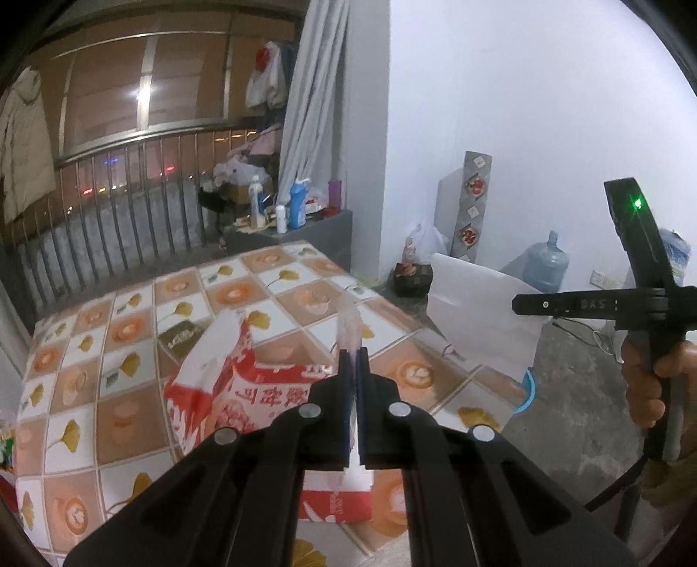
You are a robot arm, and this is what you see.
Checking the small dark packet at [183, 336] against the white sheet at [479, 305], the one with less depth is the white sheet.
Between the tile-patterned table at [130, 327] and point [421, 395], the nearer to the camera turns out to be point [421, 395].
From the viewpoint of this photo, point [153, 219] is 1.671 m away.
